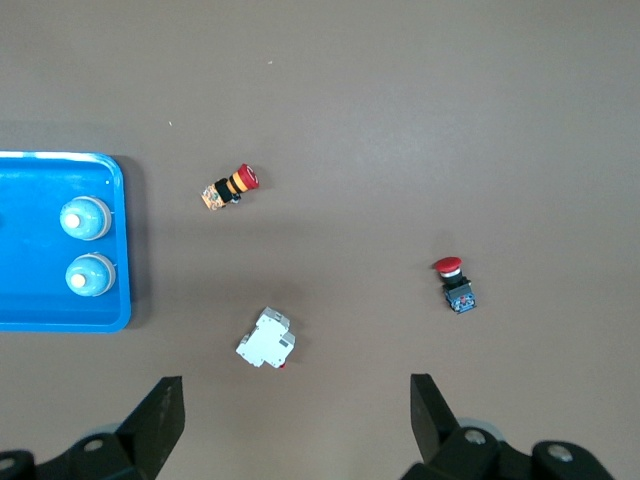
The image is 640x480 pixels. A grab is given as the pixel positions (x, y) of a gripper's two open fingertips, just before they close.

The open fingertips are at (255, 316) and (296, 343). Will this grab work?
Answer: Yes

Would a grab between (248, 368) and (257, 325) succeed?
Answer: No

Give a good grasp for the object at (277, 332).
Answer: [[241, 328], [297, 347]]

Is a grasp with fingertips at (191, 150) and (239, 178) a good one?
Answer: No

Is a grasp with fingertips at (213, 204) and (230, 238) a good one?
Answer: No

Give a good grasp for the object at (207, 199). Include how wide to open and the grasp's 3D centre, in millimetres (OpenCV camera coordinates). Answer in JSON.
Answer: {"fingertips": [[221, 172], [243, 206]], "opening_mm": 58, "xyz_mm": [-129, -75, 559]}

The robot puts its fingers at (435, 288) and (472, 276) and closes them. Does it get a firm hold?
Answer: Yes

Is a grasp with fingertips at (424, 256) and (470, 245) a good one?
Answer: No

